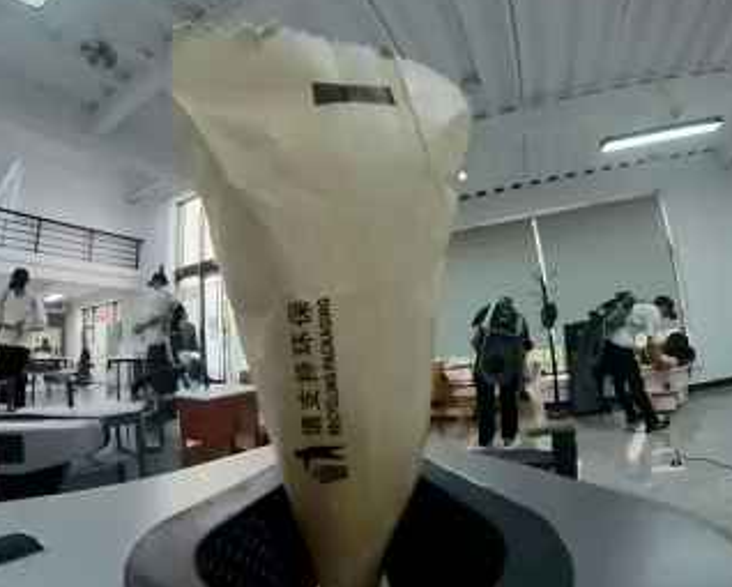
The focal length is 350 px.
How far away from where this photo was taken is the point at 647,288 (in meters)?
3.797

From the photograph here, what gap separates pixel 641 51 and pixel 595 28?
0.527 metres

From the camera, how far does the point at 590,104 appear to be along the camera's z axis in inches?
93.70

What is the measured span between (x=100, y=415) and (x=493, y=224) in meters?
4.938

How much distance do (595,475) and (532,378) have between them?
2179 millimetres

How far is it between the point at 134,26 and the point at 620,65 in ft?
10.993

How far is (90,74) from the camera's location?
1700 millimetres

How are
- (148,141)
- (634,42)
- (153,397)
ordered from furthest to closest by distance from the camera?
(153,397), (148,141), (634,42)

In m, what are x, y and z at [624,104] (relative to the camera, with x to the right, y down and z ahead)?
(2.172, -1.530, 2.274)

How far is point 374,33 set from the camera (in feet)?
5.896

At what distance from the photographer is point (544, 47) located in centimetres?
190.2

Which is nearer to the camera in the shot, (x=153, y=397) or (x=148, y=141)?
(x=148, y=141)

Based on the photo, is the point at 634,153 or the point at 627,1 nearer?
the point at 627,1

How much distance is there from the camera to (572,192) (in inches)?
166.05

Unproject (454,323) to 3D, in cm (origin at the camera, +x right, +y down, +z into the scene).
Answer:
(128.3, 44.2, 497.6)

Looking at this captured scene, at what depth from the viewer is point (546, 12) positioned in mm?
1604

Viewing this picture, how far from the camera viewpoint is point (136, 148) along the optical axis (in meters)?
2.436

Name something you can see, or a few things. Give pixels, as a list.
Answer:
- tan paper packet (316, 275)
